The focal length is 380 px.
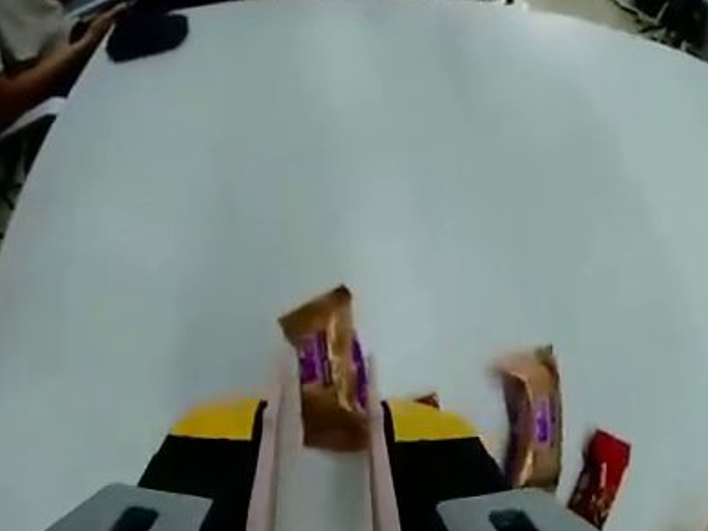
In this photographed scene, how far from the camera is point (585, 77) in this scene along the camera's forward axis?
329 mm

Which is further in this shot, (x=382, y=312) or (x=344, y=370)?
(x=382, y=312)

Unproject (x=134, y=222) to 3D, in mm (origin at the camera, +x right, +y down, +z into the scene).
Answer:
(-147, -27, 227)

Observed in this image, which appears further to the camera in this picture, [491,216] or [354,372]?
[491,216]

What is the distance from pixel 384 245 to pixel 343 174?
0.06 m

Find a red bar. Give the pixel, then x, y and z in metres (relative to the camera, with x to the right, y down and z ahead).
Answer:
[600, 473], at (0.138, 0.120, 0.158)

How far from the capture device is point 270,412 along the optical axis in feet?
0.33

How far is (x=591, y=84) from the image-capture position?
1.063 feet

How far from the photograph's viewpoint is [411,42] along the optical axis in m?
0.33

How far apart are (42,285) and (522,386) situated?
305 millimetres

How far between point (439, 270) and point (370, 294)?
4.4cm

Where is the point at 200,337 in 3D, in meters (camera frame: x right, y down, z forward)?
(-0.084, 0.042, 0.198)

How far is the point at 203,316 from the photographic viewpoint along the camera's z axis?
0.20m

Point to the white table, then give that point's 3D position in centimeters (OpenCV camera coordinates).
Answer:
[460,194], at (7.2, -4.6, 24.8)

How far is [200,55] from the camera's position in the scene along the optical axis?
0.31m

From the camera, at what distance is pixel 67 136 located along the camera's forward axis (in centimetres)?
26.1

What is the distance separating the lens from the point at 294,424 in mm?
182

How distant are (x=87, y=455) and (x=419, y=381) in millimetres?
192

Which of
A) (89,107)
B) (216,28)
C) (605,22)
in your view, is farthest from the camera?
(605,22)
